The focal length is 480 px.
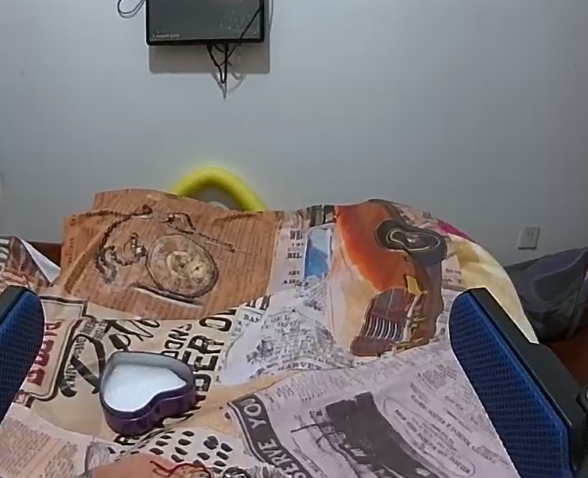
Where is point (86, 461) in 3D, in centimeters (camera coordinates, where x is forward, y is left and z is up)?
(38.3, 18.1, -21.3)

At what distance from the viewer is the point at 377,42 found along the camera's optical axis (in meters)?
1.510

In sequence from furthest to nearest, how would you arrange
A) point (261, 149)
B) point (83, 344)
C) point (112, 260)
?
1. point (261, 149)
2. point (112, 260)
3. point (83, 344)

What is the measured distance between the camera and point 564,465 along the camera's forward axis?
0.237 ft

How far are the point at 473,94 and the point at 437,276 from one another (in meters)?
1.013

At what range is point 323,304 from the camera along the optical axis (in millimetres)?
691

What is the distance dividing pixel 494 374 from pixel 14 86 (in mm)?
1924

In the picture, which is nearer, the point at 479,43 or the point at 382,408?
the point at 382,408

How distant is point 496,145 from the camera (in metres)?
1.640

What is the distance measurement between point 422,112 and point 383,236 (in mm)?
835

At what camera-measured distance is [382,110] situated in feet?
5.238

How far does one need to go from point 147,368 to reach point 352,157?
128.5 cm

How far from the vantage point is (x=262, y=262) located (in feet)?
3.048

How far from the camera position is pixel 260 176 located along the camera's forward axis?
1688 millimetres

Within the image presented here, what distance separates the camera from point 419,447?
0.416 m

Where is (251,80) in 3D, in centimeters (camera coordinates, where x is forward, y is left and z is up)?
(156.0, 14.1, 53.3)

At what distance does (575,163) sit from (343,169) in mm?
945

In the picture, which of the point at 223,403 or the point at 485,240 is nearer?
the point at 223,403

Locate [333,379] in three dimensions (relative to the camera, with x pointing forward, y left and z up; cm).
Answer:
(49.5, -4.4, -14.9)

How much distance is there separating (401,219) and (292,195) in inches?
30.86

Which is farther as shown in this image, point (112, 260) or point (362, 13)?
point (362, 13)

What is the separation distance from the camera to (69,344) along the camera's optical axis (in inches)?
21.17

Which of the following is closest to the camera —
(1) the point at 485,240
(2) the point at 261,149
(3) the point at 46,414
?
(3) the point at 46,414
